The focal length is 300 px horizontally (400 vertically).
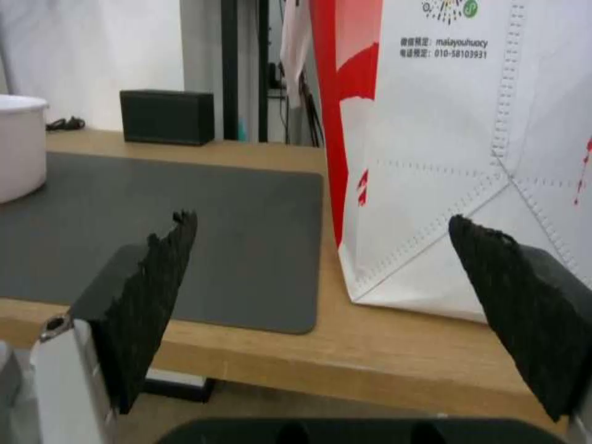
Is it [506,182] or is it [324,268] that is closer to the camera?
[506,182]

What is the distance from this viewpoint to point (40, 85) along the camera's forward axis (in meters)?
0.88

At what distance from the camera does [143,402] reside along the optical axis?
1187mm

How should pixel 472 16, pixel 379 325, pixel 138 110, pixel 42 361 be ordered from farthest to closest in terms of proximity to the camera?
pixel 138 110
pixel 379 325
pixel 472 16
pixel 42 361

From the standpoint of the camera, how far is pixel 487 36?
0.20 meters

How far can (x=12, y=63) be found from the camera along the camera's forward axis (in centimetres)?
86.8

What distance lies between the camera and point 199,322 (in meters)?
0.27

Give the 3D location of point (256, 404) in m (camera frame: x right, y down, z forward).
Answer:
(-0.170, 0.564, 1.227)

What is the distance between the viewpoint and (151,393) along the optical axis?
1.22 meters

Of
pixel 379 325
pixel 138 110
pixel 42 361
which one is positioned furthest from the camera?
pixel 138 110

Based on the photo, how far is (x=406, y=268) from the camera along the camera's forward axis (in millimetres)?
254

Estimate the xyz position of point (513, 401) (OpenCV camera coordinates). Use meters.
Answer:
(0.161, 0.101, 0.221)

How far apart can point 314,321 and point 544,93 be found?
0.700ft

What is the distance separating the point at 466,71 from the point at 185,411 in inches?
50.72

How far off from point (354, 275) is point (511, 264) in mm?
184

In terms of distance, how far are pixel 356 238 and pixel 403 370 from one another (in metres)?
0.09

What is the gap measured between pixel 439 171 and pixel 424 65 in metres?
0.06

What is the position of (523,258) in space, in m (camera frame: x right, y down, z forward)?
(0.067, 0.008, 0.088)

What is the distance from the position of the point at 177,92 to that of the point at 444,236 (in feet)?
2.39

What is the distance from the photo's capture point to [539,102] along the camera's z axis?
0.20 m

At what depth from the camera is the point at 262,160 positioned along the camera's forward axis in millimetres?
715

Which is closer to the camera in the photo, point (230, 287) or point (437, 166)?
point (437, 166)

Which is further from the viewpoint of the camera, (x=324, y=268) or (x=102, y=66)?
(x=102, y=66)
